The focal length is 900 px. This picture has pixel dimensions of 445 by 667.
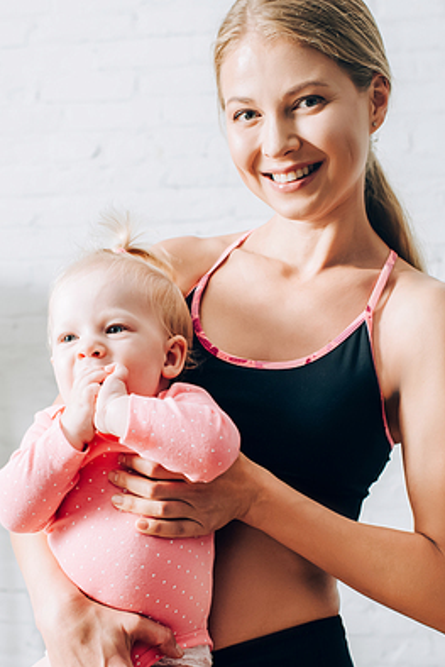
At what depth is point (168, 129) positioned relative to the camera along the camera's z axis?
2578 mm

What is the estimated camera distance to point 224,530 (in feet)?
3.29

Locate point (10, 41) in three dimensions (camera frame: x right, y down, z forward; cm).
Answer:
(-61, -83, 266)

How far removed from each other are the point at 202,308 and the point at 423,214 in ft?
4.92

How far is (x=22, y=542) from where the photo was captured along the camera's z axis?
3.26 feet

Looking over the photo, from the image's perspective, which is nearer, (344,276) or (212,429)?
(212,429)

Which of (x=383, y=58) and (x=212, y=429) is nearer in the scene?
(x=212, y=429)

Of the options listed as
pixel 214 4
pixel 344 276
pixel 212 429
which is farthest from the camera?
pixel 214 4

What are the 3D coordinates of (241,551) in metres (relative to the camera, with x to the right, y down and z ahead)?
(0.02, 0.24, 0.99)

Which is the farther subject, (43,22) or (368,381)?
(43,22)

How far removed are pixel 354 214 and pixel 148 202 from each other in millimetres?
1542

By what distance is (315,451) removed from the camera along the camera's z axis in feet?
3.22

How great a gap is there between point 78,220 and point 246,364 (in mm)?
1702

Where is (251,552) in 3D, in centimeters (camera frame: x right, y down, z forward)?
(3, 24, 98)

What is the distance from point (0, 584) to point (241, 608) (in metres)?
1.80

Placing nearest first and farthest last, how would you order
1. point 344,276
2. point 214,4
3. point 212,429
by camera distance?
point 212,429 < point 344,276 < point 214,4

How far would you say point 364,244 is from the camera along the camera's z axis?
3.59 feet

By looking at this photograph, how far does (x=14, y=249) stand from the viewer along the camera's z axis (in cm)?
264

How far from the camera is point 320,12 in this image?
0.99 metres

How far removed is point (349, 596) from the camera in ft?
7.91

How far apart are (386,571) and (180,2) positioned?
2036 millimetres

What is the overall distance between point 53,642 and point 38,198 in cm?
193

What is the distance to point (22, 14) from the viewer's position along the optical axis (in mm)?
2659
